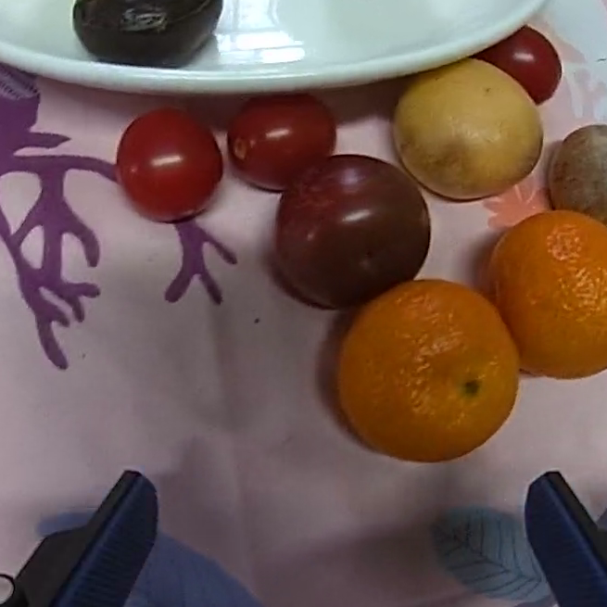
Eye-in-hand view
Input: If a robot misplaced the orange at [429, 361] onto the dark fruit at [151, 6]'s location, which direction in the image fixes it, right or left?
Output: right
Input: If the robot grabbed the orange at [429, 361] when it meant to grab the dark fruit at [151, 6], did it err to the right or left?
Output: right
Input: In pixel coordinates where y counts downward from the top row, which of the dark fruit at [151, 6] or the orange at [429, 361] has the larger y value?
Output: the orange
